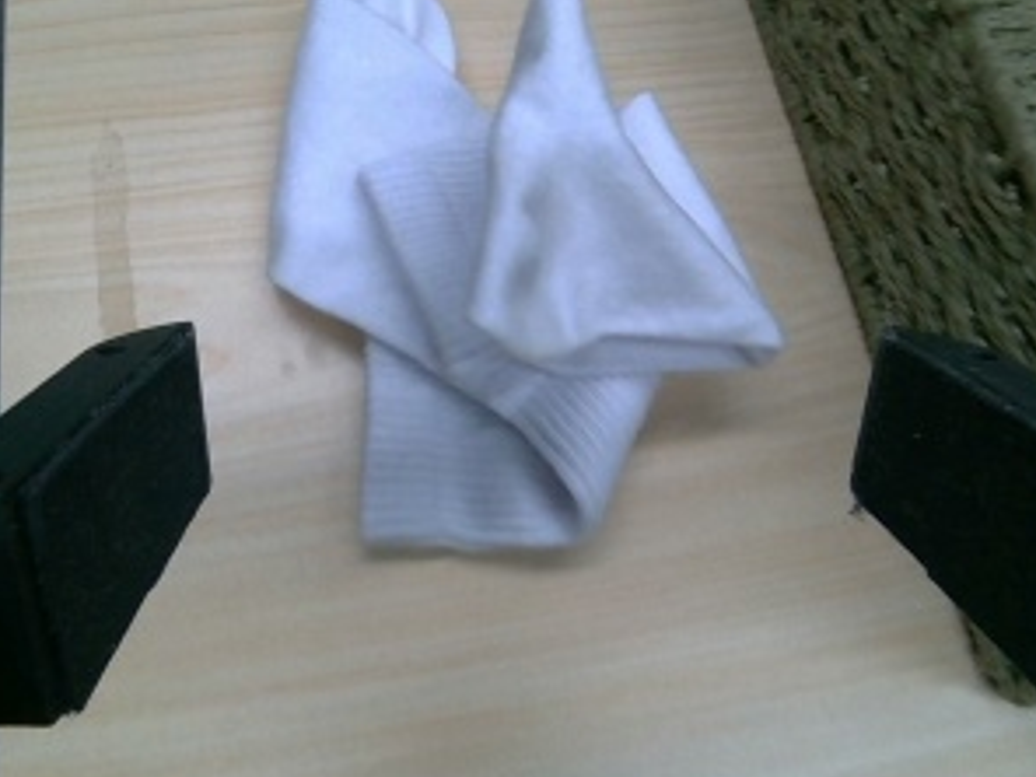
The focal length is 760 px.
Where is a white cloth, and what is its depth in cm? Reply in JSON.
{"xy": [509, 239], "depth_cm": 17.5}
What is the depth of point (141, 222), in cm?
21.8
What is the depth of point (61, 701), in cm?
6.7
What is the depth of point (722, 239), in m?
0.200
